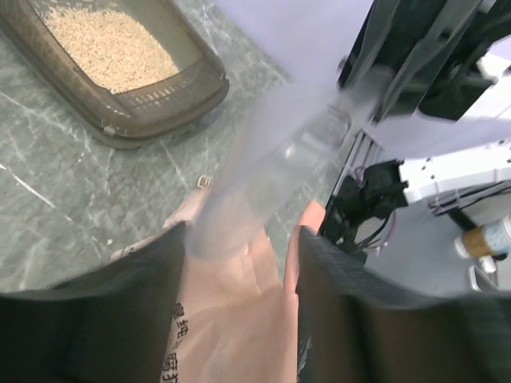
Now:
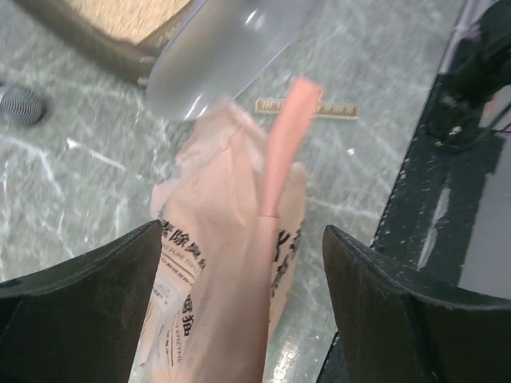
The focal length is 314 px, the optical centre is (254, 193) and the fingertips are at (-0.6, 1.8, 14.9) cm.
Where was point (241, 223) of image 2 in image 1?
[258, 295]
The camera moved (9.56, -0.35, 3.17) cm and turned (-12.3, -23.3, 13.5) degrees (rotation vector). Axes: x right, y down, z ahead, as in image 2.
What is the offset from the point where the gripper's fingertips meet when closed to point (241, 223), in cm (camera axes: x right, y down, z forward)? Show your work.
Same point in image 1: (258, 295)
Lens distortion: small
Corrected for the turn = (258, 295) rotated by (12.3, 23.3, -13.5) degrees = (408, 211)
Parallax in x = 408 − 241 = 167 px
Pixels from centre = 408 − 254 = 154 px
Depth = (focal length × move right − pixels from centre × move ahead) / parallax = (314 × 9.56 − 154 × 3.17) / 167 = (3001.84 − 488.18) / 167 = 2513.66 / 167 = 15.1 cm
Right of the camera = (x − centre x) × depth / focal length = (241 − 254) × 15.1 / 314 = -0.6 cm
Down from the camera = (y − centre y) × depth / focal length = (223 − 193) × 15.1 / 314 = 1.4 cm
From the fingertips = (right, down, depth) − fingertips = (-0.6, 1.4, 15.1) − (-0.6, 1.8, 14.9) = (0.0, -0.4, 0.2) cm
Would the fingertips close on that exact spot? yes
